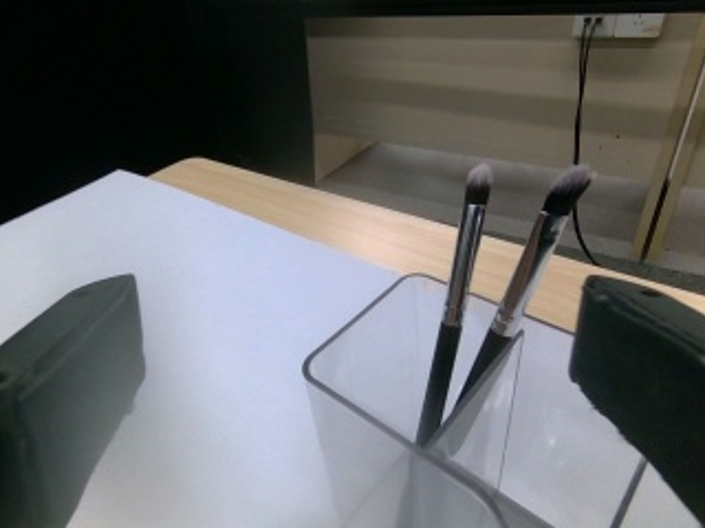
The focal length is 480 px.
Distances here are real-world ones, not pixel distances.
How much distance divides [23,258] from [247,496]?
13.12 inches

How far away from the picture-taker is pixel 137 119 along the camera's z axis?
1.021m

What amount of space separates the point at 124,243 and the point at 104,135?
0.683 m

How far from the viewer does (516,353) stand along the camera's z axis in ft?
0.520

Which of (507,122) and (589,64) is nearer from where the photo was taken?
(589,64)

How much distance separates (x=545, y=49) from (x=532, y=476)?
4.057 feet

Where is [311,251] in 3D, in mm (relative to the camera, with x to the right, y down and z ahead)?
(-33, -9, 372)

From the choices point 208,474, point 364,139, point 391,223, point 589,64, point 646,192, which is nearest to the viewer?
point 208,474

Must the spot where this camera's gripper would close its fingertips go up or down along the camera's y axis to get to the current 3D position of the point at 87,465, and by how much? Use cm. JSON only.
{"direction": "down", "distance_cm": 2.4}

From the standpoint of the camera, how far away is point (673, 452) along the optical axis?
7.6cm

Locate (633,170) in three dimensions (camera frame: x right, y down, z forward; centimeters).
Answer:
(70.6, -23.7, 126.3)

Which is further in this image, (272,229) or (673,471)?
(272,229)

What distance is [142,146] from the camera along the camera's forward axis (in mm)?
1050

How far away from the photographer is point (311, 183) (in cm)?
146.8

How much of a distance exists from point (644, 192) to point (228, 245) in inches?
52.28

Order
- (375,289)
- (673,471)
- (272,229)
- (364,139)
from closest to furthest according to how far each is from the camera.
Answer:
(673,471)
(375,289)
(272,229)
(364,139)

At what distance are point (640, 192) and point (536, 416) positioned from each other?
4.504 ft

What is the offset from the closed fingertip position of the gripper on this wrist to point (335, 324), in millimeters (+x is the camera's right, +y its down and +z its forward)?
(-11, 32, 192)

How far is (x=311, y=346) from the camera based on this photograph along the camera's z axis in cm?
28.9

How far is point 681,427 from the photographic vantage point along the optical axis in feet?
0.244

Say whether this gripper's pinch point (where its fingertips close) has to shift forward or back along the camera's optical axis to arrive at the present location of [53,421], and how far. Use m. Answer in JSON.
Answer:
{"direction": "back", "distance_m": 0.053}

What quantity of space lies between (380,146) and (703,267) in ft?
4.218

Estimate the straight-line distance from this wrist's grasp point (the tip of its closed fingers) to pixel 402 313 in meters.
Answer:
0.067

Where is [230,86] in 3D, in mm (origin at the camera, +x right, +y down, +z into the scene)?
(-322, -465, 1228)

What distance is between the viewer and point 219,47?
117.4cm

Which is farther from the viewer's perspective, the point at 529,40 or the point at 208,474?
the point at 529,40

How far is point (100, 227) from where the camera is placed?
1.437 feet
